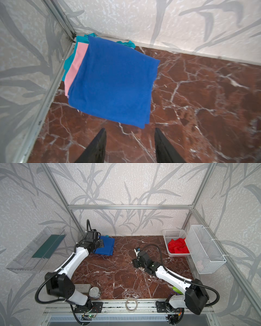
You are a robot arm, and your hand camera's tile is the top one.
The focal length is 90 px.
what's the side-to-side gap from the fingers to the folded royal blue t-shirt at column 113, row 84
left: 0.05 m

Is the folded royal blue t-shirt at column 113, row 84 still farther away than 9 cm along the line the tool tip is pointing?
yes

